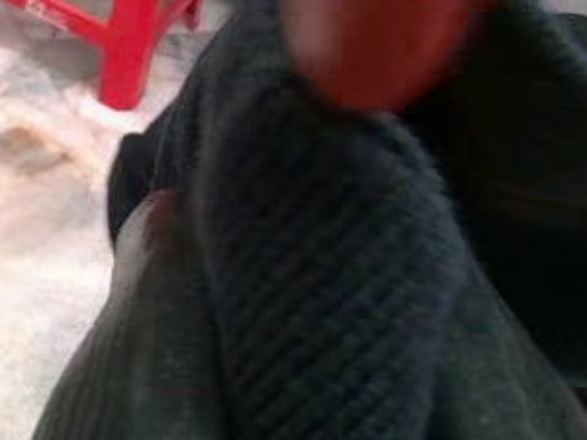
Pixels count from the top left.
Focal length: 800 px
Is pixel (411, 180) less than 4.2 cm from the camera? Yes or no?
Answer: No
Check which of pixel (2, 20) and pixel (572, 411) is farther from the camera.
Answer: pixel (2, 20)
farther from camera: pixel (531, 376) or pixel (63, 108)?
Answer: pixel (63, 108)
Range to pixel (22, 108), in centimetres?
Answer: 108.4
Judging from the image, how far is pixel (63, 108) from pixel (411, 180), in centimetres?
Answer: 112.5
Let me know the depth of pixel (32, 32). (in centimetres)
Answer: 119.1
